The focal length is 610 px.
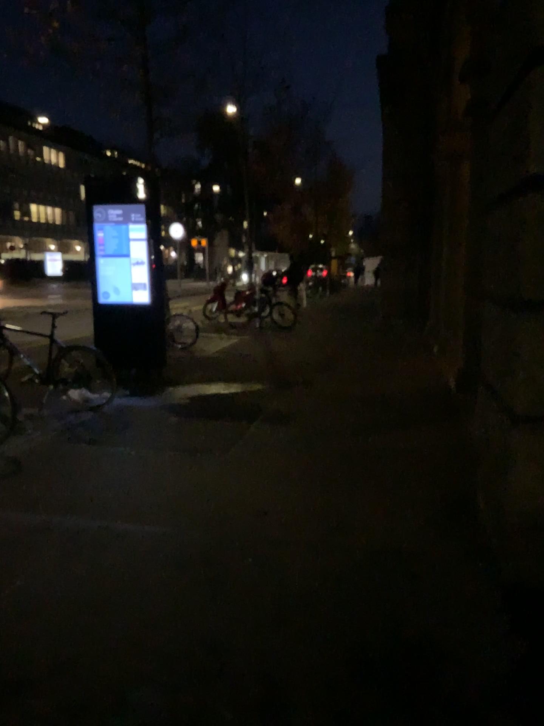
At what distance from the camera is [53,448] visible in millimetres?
4684

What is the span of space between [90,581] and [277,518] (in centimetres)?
113

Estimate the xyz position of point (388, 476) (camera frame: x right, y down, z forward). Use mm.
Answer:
(805, 833, 4172)

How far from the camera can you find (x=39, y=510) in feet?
11.6

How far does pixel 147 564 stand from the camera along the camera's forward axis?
2.92 metres

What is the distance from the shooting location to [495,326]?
10.2ft

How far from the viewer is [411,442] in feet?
15.8

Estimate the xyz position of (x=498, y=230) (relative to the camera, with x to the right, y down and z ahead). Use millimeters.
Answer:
(1125, -618, 3002)

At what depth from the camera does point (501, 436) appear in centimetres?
293

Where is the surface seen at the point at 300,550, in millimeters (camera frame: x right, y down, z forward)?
(151, 997, 3107)

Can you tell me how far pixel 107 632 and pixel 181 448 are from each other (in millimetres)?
2399

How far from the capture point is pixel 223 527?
11.0 ft

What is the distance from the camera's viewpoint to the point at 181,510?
11.8 ft

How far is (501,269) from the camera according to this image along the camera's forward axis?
121 inches
